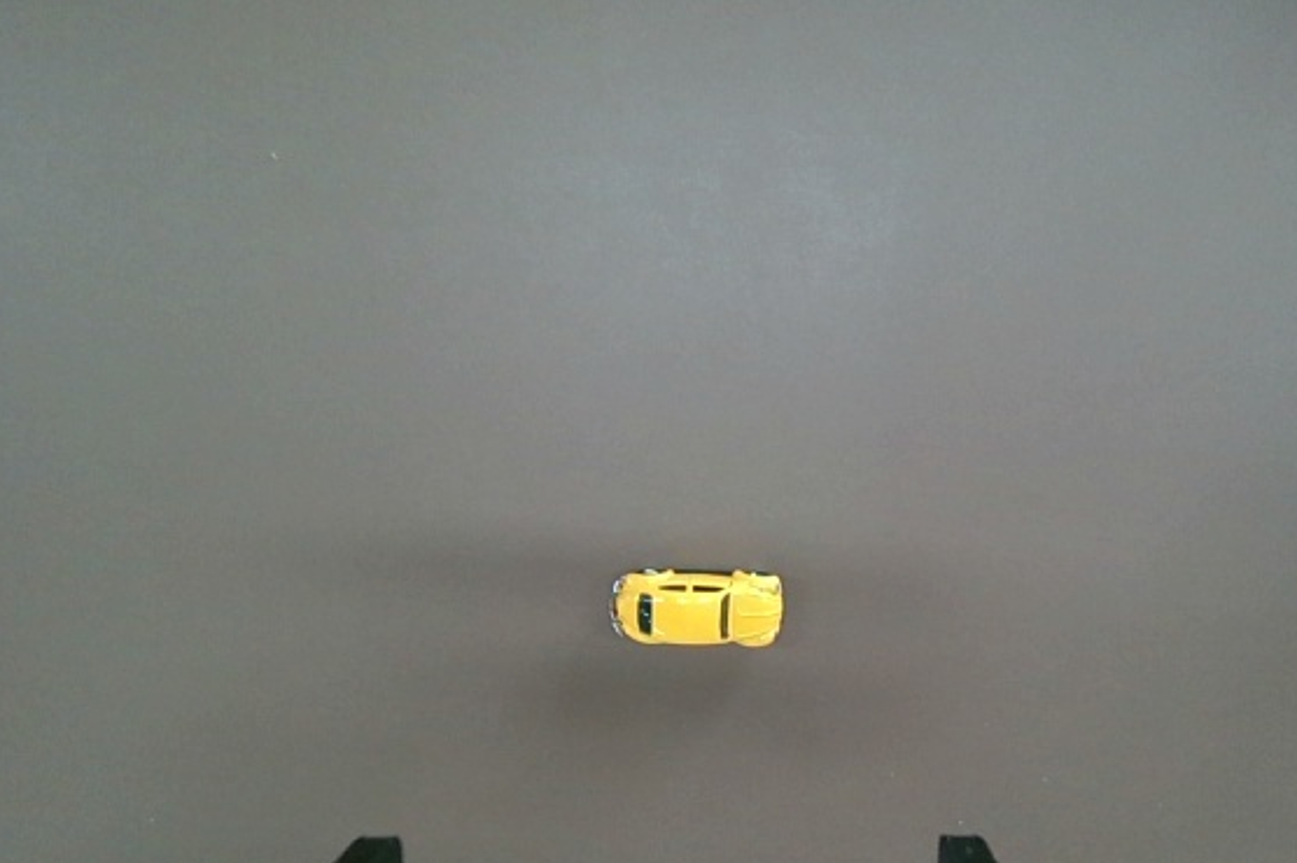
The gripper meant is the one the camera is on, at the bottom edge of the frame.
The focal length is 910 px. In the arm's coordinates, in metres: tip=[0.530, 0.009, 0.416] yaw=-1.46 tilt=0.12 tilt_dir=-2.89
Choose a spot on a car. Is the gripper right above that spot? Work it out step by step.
Car: pixel (698, 609)
Spot straight below the gripper: (703, 478)
Offset right in the picture: about -0.005 m
Offset up in the picture: about -0.077 m
Picture right, in the arm's axes = (cos(yaw), sin(yaw)) = (cos(-1.46), sin(-1.46)) = (0.111, -0.994)
Picture up, in the arm's axes = (-sin(yaw), cos(yaw)) = (0.994, 0.111)
Move = offset right * picture right + offset up * picture up = -0.005 * (0.111, -0.994) + (-0.077) * (0.994, 0.111) = (-0.077, -0.004) m
New position = tip + move = (0.530, 0.009) + (-0.077, -0.004) = (0.453, 0.005) m
Length of the move = sqrt((-0.077)^2 + (-0.004)^2) = 0.077 m
Lined up (within 0.02 m)? 0.077 >= 0.02, so no
